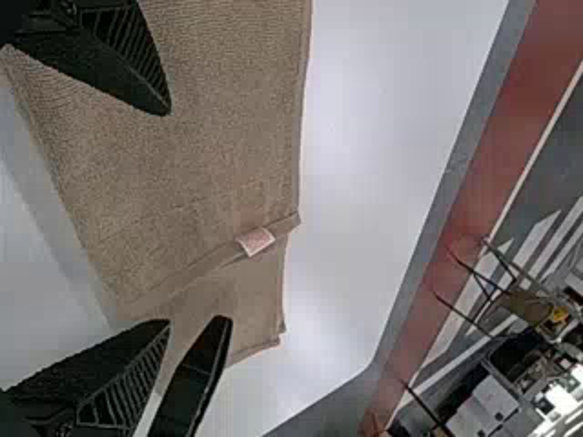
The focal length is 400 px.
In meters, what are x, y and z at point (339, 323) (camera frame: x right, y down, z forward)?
(0.080, 0.171, 0.639)

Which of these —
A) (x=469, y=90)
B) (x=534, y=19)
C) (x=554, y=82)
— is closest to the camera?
(x=469, y=90)

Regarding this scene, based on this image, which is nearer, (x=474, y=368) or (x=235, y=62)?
(x=235, y=62)

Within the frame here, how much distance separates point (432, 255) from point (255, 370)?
2610mm

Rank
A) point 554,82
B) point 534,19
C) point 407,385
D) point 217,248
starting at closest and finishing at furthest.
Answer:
point 217,248, point 534,19, point 554,82, point 407,385

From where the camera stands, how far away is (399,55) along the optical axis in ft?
1.158

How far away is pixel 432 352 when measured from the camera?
4.891 meters

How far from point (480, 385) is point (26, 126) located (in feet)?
29.769

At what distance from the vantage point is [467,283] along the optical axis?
12.737ft

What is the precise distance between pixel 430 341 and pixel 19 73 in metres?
4.909

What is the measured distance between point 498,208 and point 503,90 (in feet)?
4.358

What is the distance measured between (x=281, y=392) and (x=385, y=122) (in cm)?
49.5

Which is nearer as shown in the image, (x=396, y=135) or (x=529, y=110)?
(x=396, y=135)

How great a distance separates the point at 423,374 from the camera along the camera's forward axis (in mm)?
5340

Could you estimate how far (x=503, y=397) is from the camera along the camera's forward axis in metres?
7.378

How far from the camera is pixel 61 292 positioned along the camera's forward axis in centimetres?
31.8

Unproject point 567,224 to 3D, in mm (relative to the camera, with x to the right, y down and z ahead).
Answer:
(3584, 84, 4778)

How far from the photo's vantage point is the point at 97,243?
0.966 feet

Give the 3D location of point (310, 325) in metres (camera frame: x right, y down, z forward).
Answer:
(0.030, 0.159, 0.588)

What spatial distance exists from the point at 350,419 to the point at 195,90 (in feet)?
16.770

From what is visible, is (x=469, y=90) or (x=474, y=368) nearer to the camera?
(x=469, y=90)

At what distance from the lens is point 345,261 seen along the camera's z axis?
1.738ft

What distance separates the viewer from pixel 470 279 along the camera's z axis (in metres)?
3.865
